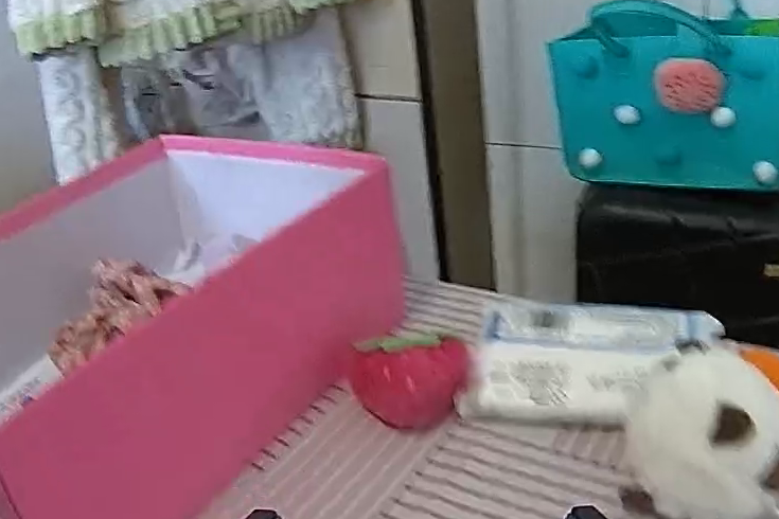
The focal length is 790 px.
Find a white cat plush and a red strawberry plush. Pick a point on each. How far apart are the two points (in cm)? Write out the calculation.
White cat plush: pixel (707, 452), depth ≈ 28.8 cm
Red strawberry plush: pixel (410, 378), depth ≈ 38.9 cm
Difference across the image ≈ 11.7 cm
Depth difference = 38.9 - 28.8 = 10.1 cm
Distance = √(difference across the image² + depth difference²) = √(11.7² + 10.1²) = 15.5 cm
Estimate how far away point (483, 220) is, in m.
1.370
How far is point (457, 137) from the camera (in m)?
1.331
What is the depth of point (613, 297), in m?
0.980
